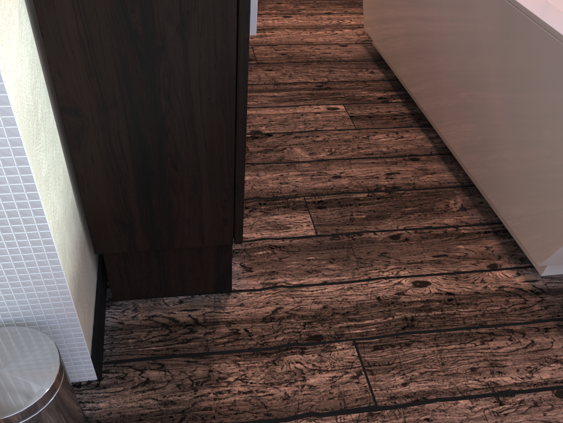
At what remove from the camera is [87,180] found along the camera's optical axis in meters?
1.25

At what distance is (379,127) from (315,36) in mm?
925

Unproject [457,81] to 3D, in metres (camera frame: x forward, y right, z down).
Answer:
(1.99, 0.59, -0.43)

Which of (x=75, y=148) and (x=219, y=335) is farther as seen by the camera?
(x=219, y=335)

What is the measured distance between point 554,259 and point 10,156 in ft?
4.51

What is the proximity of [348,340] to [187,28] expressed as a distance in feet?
2.91

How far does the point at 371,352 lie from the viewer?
151 cm

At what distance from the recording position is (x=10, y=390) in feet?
3.39

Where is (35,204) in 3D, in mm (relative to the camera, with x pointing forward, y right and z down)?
(965, -409, -12)

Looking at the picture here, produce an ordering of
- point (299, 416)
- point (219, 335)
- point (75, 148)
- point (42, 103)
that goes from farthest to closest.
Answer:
point (219, 335)
point (299, 416)
point (75, 148)
point (42, 103)

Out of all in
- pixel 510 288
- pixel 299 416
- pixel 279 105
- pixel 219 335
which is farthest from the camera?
pixel 279 105

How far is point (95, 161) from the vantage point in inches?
47.9

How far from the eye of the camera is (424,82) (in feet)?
7.42

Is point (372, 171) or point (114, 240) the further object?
point (372, 171)

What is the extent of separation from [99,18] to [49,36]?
0.09m

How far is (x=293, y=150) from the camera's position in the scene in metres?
2.21

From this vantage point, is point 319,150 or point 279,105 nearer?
point 319,150

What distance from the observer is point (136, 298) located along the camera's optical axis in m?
1.59

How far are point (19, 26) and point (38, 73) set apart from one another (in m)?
0.12

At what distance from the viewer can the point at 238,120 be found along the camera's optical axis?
47.5 inches

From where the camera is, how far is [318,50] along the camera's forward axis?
116 inches

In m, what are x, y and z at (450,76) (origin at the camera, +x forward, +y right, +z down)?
(2.04, 0.58, -0.46)

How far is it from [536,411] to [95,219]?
1.14 meters
